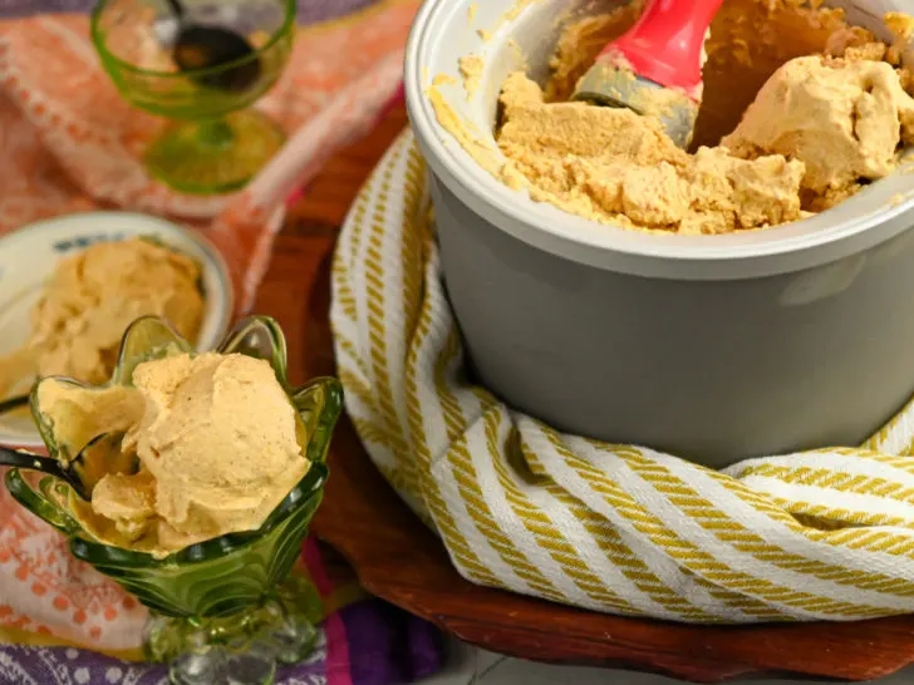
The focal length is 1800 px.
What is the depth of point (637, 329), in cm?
51.8
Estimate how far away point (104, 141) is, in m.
0.80
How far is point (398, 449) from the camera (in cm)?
59.4
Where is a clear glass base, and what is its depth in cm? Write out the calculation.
Pixel: (215, 152)
Opposite edges: (147, 168), (284, 134)
Apparent size = sqrt((284 - 147)^2 + (168 - 134)^2) = 141 px
True size: about 6.3 cm
Distance = focal length * true size / apparent size = 1800 * 6.3 / 141 = 80.4 cm
